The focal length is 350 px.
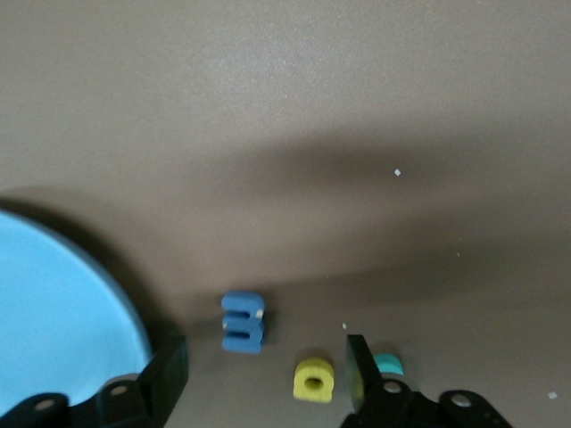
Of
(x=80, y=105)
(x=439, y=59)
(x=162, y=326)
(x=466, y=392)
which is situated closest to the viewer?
(x=466, y=392)

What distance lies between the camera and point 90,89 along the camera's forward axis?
0.176 m

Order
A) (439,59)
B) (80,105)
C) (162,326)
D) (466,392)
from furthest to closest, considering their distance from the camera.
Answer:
(162,326), (80,105), (439,59), (466,392)

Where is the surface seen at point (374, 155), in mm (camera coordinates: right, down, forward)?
(43, -31, 173)

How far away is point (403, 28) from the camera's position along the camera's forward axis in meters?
0.156

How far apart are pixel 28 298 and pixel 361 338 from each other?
0.648 feet

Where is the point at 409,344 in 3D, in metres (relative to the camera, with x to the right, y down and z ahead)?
(0.071, 0.074, 0.201)

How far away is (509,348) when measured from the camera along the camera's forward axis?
0.196 m

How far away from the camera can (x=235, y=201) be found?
0.186m

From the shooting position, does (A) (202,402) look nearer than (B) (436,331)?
No

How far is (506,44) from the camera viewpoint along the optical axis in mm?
154

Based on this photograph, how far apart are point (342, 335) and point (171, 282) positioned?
0.105 m

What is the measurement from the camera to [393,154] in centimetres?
17.2

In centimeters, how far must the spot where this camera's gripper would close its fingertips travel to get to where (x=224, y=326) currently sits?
4.7

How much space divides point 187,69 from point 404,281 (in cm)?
15.8

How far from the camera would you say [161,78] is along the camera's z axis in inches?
6.77

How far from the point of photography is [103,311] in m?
0.203

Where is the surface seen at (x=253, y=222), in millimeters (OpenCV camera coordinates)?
(-19, 2, 189)

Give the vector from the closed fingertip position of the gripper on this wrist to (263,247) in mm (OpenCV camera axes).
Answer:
(-3, -46, 28)

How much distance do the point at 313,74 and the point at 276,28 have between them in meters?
0.027

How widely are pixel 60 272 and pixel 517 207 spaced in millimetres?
252

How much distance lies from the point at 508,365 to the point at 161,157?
0.751 feet

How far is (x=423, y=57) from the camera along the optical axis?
159 millimetres

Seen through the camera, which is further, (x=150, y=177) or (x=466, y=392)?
(x=150, y=177)

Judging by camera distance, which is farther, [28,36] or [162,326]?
[162,326]

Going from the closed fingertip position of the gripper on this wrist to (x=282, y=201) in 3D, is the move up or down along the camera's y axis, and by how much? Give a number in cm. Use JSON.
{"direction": "up", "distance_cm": 7.1}

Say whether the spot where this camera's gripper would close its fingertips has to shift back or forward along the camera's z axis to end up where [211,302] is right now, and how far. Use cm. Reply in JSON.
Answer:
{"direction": "forward", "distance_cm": 4.1}
